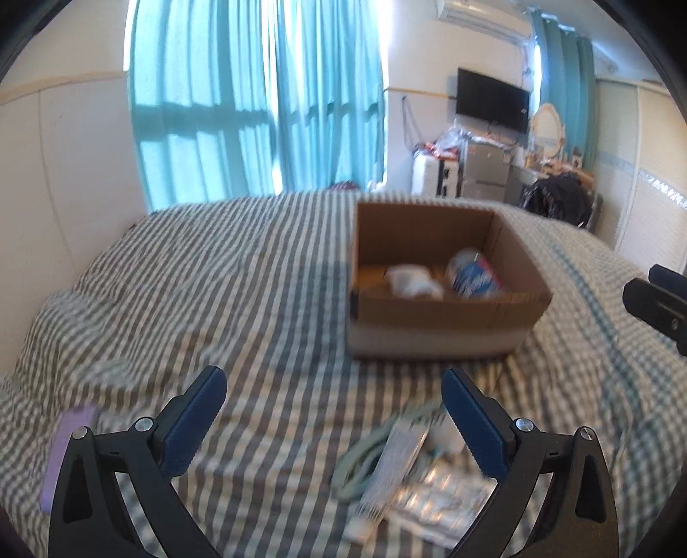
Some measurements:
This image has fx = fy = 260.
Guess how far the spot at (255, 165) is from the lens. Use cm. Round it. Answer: 158
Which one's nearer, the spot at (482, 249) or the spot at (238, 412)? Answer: spot at (238, 412)
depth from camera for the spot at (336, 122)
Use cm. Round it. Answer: 187
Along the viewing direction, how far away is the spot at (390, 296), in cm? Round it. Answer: 21
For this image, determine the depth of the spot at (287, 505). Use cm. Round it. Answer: 16
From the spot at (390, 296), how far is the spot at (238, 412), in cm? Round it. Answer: 18
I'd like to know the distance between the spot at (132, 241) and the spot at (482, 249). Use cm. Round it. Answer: 73
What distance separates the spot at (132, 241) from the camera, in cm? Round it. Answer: 49
